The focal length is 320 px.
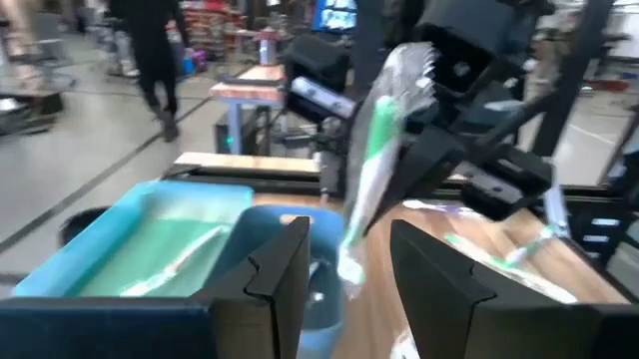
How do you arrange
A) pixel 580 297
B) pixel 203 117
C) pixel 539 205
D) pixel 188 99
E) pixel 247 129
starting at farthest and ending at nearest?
pixel 188 99, pixel 203 117, pixel 247 129, pixel 539 205, pixel 580 297

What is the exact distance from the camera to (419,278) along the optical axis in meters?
0.081

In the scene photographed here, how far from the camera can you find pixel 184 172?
0.669 meters

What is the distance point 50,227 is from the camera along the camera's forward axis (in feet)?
6.220

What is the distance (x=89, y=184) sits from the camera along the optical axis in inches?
94.20

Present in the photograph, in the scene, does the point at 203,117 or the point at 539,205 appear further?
the point at 203,117

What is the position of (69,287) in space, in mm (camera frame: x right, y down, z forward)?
(-294, 123, 373)

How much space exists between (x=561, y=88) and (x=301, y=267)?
0.659 metres

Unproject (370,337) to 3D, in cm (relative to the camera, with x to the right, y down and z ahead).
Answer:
(5.6, 17.7, 36.5)

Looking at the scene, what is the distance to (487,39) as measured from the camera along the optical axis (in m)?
0.169

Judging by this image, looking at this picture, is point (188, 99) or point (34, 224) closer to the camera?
point (34, 224)

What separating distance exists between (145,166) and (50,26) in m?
3.613

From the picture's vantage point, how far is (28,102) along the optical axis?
3479 millimetres

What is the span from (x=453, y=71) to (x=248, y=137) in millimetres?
1806

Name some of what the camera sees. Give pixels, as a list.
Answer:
- green toothbrush [369,161]

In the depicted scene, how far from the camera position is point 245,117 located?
1730 mm

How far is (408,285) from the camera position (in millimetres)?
88

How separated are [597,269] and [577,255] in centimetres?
3.3
